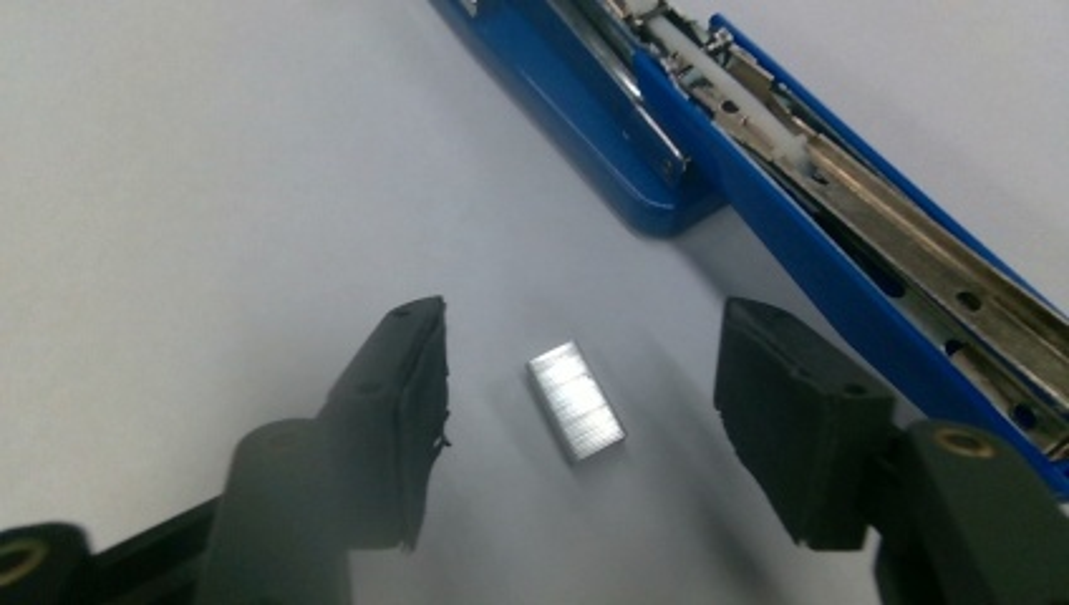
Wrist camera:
Need to know how long the small shiny staple strip near (576,402) is before moving on.
24 mm
Would you mind estimating how wide the small shiny staple strip near (576,402) is?
13 mm
Could you estimate how far the opened blue stapler near (704,139) is from the camera?
118 mm
